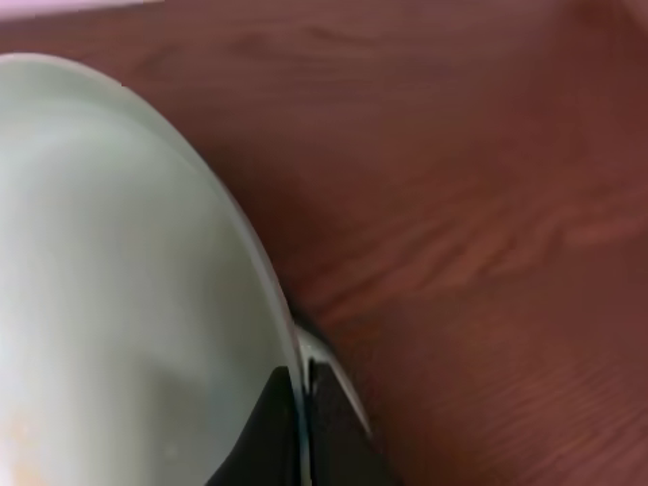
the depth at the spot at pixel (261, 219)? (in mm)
The camera is 326 millimetres from the spot at pixel (261, 219).
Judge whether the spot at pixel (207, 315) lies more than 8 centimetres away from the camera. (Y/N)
Y
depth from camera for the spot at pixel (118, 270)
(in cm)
About 12.4 centimetres from the camera.
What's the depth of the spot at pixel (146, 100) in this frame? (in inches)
It's about 14.1 inches away.
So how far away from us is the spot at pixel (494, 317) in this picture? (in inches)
It's roughly 12.7 inches from the lens.
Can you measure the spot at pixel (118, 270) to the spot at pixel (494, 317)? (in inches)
It comes to 10.8 inches.
